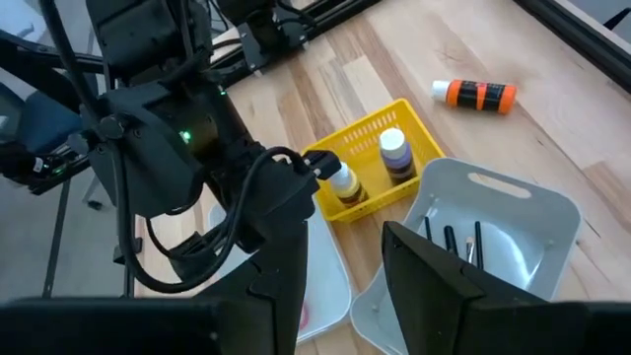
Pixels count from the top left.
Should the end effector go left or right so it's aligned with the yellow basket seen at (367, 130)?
right
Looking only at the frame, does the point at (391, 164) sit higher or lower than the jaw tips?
higher
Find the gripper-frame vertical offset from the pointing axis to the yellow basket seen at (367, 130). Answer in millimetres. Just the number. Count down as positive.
35
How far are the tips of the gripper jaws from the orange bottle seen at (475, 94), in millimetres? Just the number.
376
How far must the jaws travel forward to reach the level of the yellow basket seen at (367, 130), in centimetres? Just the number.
33.4
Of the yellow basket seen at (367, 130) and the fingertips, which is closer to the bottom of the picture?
the fingertips
